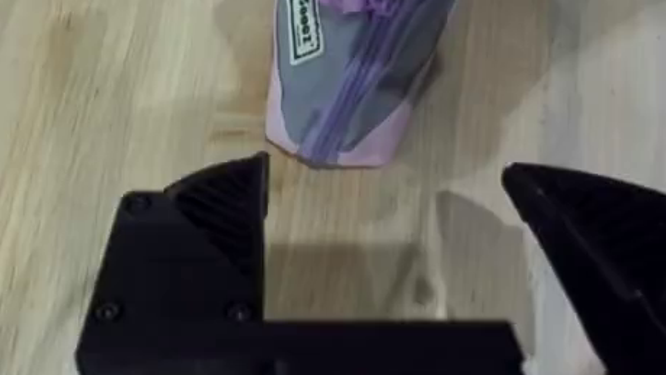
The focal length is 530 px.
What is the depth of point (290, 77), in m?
0.265
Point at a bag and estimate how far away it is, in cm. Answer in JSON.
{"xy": [358, 29], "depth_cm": 22.2}
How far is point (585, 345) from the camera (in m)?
0.269
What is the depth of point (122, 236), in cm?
14.0
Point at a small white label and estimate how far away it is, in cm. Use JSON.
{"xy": [307, 44], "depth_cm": 25.4}
